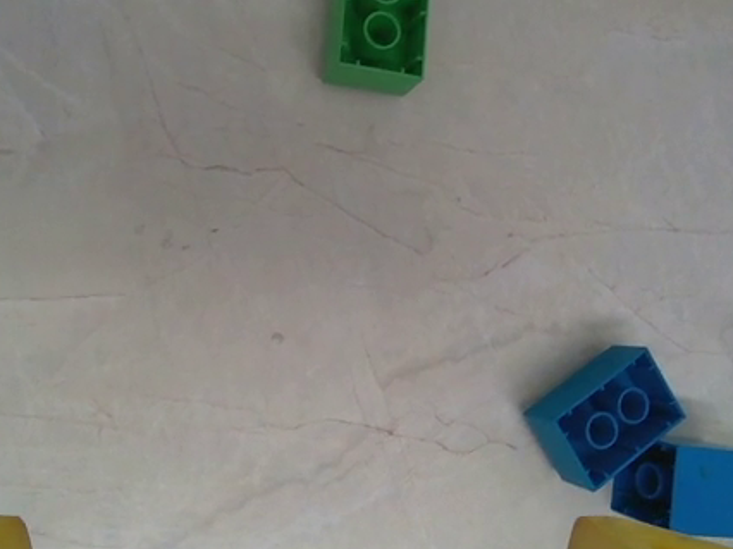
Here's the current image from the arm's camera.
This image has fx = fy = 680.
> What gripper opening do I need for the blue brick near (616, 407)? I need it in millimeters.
My estimate is 36 millimetres.
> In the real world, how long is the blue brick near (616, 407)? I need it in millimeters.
My estimate is 52 millimetres.
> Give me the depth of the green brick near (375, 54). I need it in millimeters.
About 233 millimetres.
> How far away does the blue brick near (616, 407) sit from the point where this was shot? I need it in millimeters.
Estimated at 244 millimetres.
